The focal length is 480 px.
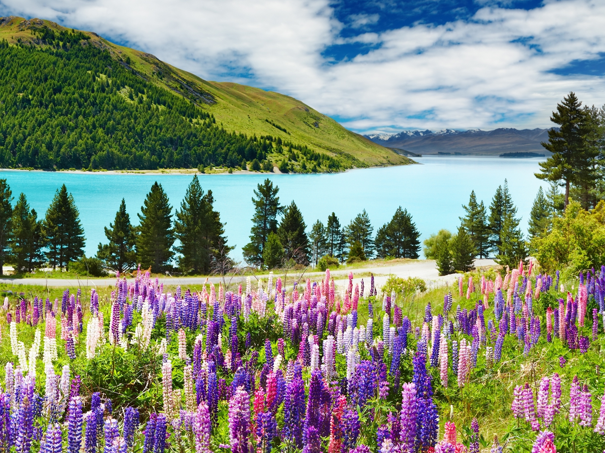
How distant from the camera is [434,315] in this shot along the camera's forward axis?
855 cm

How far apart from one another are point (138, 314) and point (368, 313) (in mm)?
4518

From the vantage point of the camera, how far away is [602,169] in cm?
8074

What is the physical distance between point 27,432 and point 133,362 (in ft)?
7.17

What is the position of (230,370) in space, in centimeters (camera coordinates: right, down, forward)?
(-83, 166, 542)

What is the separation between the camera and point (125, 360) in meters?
5.64

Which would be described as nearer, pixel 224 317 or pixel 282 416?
pixel 282 416

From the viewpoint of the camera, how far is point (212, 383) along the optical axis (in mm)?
4234

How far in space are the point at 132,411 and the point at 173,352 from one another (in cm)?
233

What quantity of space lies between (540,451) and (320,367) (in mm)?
2585

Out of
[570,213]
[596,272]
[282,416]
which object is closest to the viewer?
[282,416]

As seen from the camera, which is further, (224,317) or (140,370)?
(224,317)

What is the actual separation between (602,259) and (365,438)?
17484 millimetres

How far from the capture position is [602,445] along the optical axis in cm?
391

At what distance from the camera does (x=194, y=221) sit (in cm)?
6401

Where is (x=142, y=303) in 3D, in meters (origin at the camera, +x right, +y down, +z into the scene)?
(-2.70, 1.31, 7.85)

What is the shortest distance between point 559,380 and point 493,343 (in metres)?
3.45

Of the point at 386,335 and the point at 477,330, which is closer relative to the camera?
the point at 386,335

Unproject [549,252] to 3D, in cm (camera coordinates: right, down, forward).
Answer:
(1059, 114, 2135)

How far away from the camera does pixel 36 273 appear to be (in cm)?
5976

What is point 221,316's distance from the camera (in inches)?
268

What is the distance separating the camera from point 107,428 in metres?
3.05

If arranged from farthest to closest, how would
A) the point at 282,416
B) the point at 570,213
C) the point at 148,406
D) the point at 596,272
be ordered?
1. the point at 570,213
2. the point at 596,272
3. the point at 148,406
4. the point at 282,416
